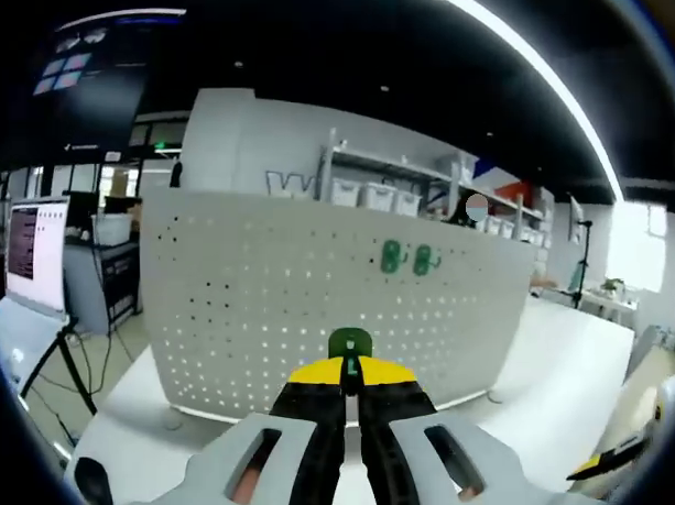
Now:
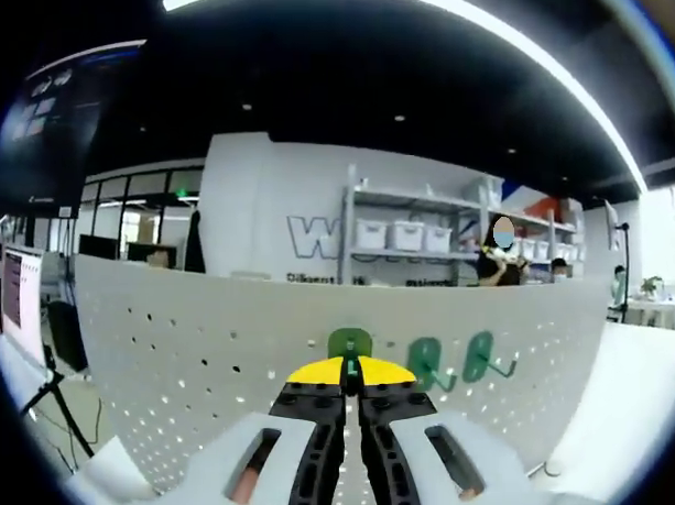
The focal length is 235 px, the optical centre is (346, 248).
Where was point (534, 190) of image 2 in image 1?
[507, 174]
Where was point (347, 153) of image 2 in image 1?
[328, 114]
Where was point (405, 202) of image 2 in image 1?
[380, 167]
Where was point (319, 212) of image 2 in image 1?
[296, 169]
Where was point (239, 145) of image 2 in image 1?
[225, 100]
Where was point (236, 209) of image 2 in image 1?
[217, 162]
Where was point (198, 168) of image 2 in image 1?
[181, 121]
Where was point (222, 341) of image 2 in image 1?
[285, 234]
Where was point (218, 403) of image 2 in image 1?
[272, 278]
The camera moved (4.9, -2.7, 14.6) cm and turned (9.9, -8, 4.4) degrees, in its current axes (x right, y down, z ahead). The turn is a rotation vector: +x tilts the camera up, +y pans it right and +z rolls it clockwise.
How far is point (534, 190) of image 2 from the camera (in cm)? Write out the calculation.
Same point in image 1: (507, 174)
Lens distortion: too large to triangulate
Depth by eye ≈ 300.7 cm
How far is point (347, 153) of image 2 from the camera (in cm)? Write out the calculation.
Same point in image 1: (328, 114)
Lens distortion: too large to triangulate
Depth by eye ≈ 269.9 cm
